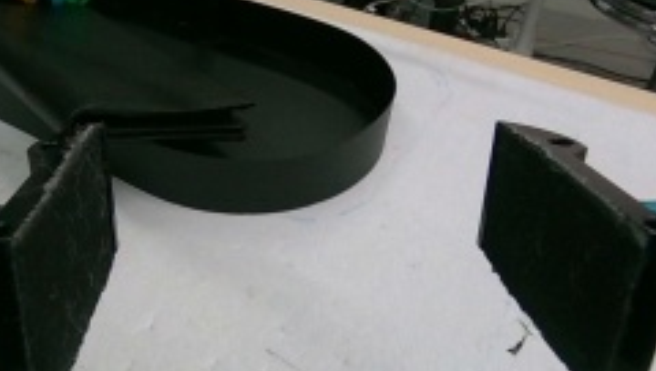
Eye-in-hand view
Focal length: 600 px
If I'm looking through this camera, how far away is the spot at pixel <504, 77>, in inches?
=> 15.4 inches
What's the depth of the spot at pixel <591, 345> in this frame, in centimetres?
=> 9.0 centimetres
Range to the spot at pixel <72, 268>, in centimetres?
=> 8.9 centimetres
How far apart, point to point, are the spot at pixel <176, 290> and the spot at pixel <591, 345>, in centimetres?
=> 16.0 centimetres
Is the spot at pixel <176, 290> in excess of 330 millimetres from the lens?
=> No
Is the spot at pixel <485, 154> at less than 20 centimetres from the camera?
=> No
